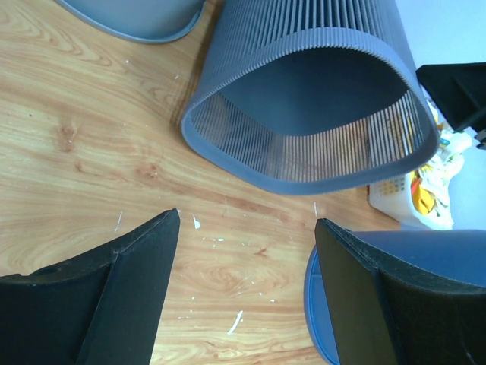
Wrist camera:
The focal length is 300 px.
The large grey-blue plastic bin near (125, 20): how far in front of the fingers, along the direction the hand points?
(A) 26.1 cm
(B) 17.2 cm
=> (A)
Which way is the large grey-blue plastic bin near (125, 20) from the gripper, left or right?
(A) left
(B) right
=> (A)
